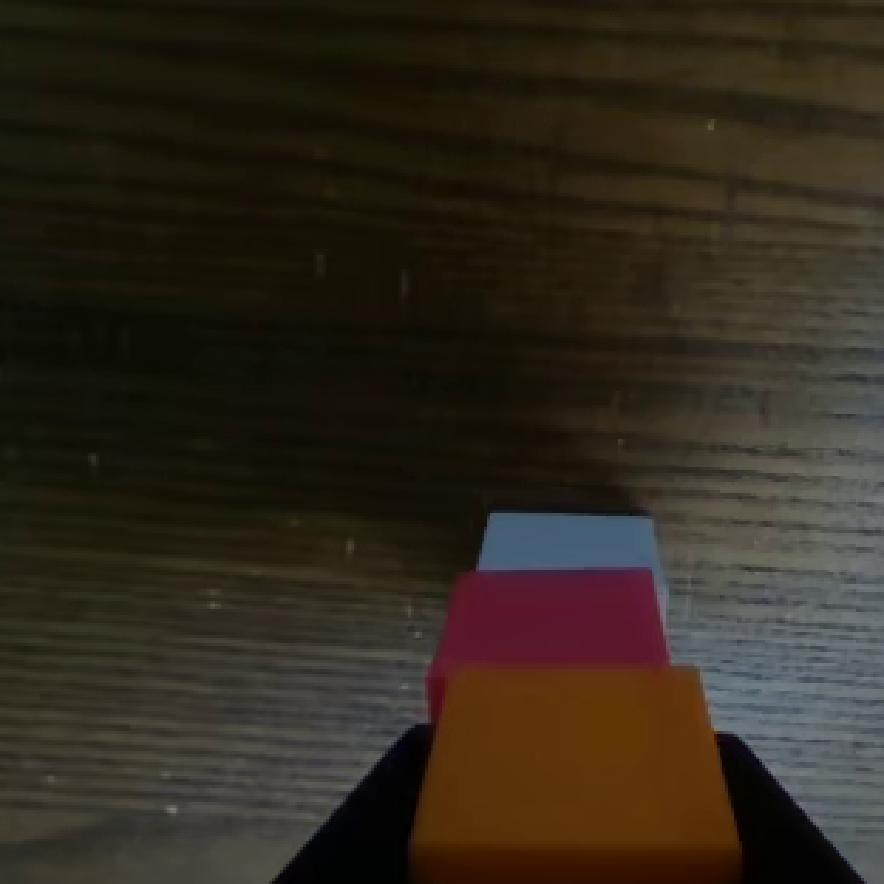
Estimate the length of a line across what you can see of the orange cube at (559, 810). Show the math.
Physical span ≈ 2.5 cm
Edge pixels: (417, 810), (729, 810)
Apparent span = 729 - 417 = 312 px
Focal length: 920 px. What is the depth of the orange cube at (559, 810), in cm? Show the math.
Depth = focal length * physical span / apparent span = 920 * 2.5 / 312 = 7.4 cm
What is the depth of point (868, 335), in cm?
13.8
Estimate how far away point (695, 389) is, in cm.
14.1
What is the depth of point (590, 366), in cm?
14.0
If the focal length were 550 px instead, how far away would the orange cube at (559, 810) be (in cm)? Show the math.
Depth = focal length * physical span / apparent span = 550 * 2.5 / 312 = 4.4 cm
